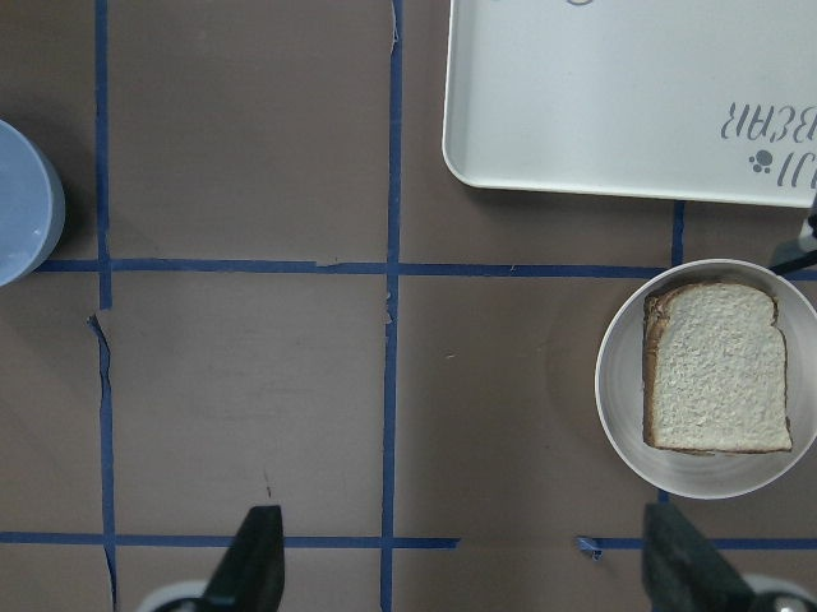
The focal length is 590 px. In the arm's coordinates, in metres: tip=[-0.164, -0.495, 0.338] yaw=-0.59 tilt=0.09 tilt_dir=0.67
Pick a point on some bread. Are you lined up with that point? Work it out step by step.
Bread: at (712, 338)
Spot straight below the gripper: (419, 364)
Gap right in the picture ≈ 0.235 m
Gap up in the picture ≈ 0.020 m
Picture right, in the arm's axes = (cos(yaw), sin(yaw)) = (cos(-0.59), sin(-0.59)) = (0.831, -0.556)
Picture up, in the arm's axes = (-sin(yaw), cos(yaw)) = (0.556, 0.831)
Move = gap right · picture right + gap up · picture up = 0.235 · (0.831, -0.556) + 0.020 · (0.556, 0.831) = (0.206, -0.114) m
Target = tip + move = (-0.164, -0.495) + (0.206, -0.114) = (0.042, -0.609) m
Length of the move = √(0.206² + (-0.114)²) = 0.235 m
Lined up (within 0.02 m)? 0.235 ≥ 0.02, so no
